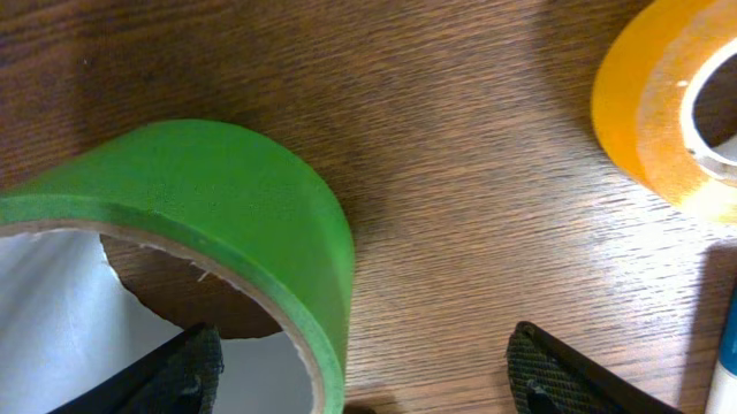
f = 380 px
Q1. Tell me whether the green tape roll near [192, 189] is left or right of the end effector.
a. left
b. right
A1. a. left

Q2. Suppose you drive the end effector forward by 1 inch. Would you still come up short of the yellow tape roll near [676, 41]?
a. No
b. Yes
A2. a. No

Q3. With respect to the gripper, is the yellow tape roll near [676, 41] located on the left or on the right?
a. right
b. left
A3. a. right

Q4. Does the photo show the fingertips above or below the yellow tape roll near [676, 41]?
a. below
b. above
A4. a. below

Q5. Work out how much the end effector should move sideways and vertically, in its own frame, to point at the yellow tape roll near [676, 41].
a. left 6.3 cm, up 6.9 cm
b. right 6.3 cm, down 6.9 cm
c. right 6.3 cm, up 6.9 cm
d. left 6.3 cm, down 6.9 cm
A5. c. right 6.3 cm, up 6.9 cm

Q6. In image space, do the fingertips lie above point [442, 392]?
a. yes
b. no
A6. a. yes

